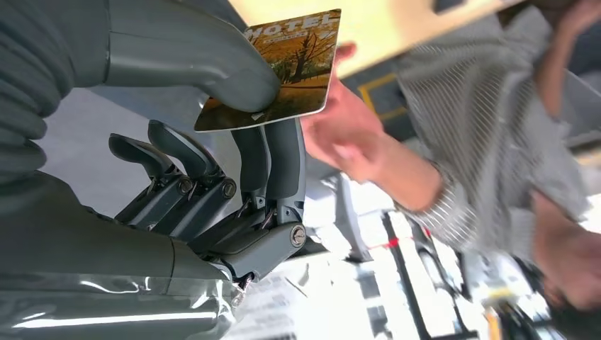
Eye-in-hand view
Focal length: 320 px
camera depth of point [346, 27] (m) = 0.442
